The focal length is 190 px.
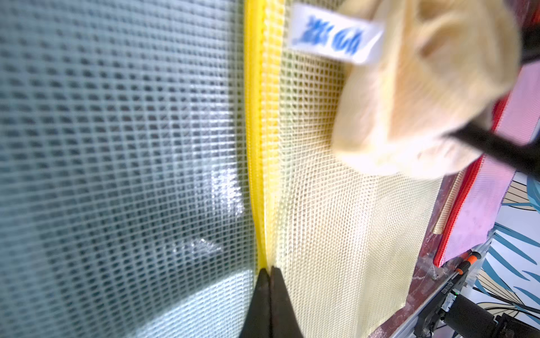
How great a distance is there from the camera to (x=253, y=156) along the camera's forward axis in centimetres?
8.2

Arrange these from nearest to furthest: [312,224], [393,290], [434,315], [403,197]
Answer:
1. [312,224]
2. [403,197]
3. [393,290]
4. [434,315]

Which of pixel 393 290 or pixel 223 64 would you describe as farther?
pixel 393 290

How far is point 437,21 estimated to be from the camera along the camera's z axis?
0.196 ft

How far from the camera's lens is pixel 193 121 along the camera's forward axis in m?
0.07

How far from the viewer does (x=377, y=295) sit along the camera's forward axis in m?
0.19

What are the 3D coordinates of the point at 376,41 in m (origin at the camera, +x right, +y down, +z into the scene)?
(0.034, -0.038, 0.060)

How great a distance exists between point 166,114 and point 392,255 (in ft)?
0.73

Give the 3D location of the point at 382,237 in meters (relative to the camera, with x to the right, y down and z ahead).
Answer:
(0.097, 0.055, 0.161)

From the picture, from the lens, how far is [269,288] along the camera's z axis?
78 mm

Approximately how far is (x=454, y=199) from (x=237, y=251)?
0.30 m

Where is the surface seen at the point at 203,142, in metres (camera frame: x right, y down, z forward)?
(-0.025, -0.009, 0.071)

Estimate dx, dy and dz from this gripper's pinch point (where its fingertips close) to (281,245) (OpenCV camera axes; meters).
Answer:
(0.007, -0.008, 0.015)

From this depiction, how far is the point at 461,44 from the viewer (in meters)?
0.06

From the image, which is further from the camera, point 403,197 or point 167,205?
point 403,197

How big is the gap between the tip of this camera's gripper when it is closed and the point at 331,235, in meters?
0.05

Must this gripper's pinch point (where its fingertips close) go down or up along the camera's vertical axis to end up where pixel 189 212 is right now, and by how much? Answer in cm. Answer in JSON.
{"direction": "up", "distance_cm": 3.3}

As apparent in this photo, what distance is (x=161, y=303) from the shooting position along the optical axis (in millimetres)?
83

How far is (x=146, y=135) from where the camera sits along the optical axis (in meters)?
0.06

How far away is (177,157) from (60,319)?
6.6 centimetres

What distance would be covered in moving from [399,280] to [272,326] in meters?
0.23

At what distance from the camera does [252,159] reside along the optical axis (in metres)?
0.08

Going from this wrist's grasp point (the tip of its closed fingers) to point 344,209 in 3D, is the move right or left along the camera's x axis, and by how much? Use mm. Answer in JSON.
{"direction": "right", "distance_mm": 50}

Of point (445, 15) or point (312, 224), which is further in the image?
point (312, 224)

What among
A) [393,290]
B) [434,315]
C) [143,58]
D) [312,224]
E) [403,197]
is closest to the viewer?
[143,58]

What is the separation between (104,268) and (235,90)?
3.02 inches

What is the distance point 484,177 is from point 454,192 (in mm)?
81
